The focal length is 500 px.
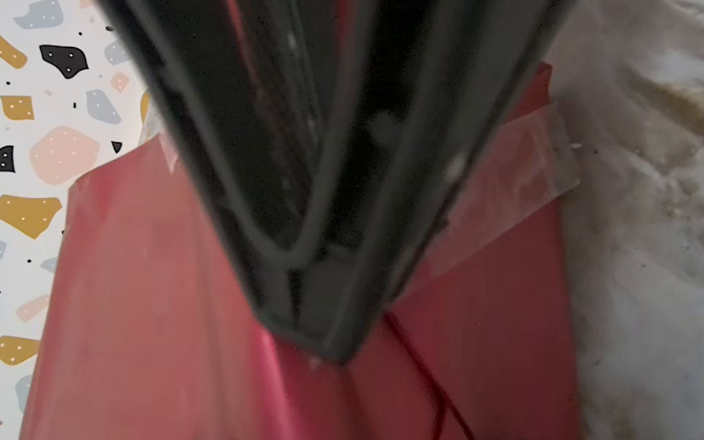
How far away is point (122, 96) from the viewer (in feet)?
1.795

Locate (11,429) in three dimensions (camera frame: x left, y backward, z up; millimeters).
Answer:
(328, -493, -187)

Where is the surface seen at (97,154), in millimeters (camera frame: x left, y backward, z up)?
(272, -533, 66)

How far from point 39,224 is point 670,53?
21.68 inches

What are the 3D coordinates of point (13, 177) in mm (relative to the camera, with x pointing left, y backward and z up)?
(332, -490, 40)

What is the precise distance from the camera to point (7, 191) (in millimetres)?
487

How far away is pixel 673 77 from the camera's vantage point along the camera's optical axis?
0.385ft

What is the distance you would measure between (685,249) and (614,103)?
40 millimetres

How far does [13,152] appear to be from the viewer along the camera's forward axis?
489mm

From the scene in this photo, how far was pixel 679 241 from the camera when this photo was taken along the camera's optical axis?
11.0cm

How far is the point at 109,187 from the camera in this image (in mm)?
189

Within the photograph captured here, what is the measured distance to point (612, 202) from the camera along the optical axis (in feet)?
0.404

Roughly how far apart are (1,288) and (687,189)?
0.562 m

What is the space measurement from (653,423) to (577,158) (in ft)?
0.201

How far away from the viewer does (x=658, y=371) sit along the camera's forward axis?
0.356 ft

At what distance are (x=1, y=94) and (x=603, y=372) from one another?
0.561 m

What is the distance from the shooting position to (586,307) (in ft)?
0.404
